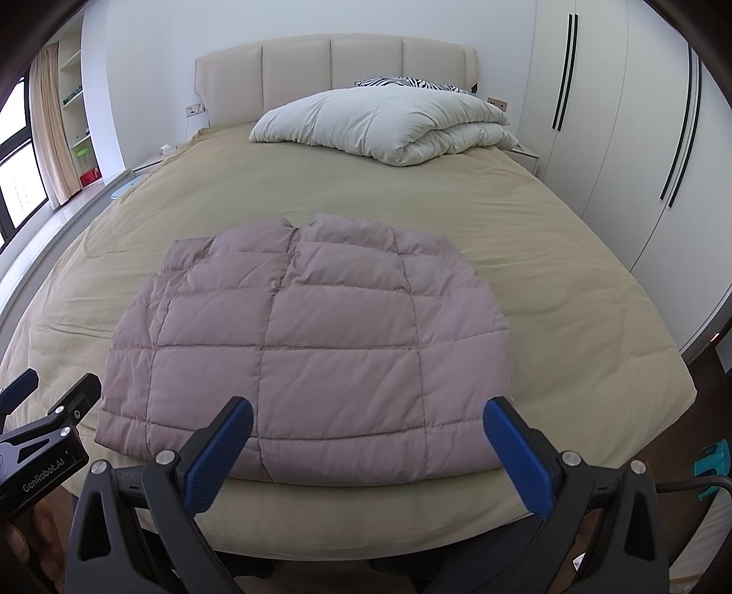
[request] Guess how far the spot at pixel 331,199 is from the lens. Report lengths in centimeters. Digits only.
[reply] 60.1
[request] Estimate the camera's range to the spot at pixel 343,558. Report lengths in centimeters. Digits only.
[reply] 19.0
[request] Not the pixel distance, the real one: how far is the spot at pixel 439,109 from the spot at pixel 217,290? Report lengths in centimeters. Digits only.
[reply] 90.4
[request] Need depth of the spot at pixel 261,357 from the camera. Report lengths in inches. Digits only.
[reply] 8.9
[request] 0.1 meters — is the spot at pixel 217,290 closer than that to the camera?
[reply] no
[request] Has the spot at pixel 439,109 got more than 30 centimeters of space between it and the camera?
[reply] yes
